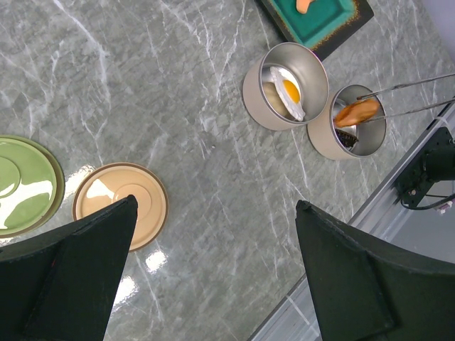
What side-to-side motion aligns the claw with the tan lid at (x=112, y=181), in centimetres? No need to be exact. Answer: For the tan lid at (x=112, y=181): 14 centimetres to the left.
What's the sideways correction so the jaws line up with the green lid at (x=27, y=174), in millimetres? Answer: Around 220 millimetres to the left.
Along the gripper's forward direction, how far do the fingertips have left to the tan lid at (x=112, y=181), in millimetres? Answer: Roughly 127 millimetres.
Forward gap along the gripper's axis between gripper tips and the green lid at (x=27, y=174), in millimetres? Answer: 111 millimetres along the approach axis.
